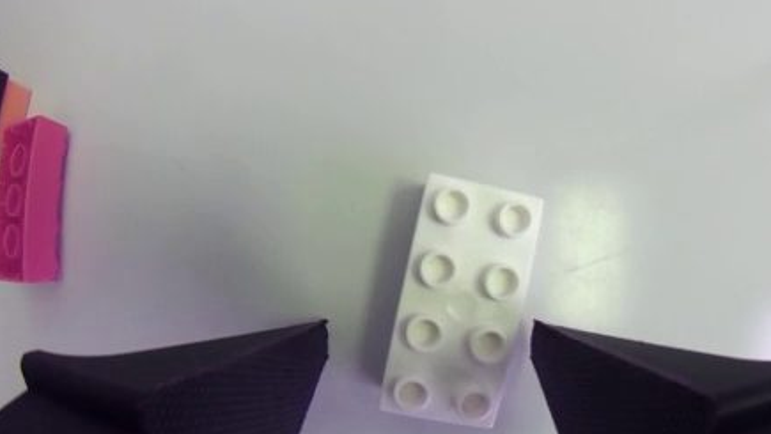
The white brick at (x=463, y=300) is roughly 3.3 cm across.
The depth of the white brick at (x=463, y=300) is 10.5 cm.
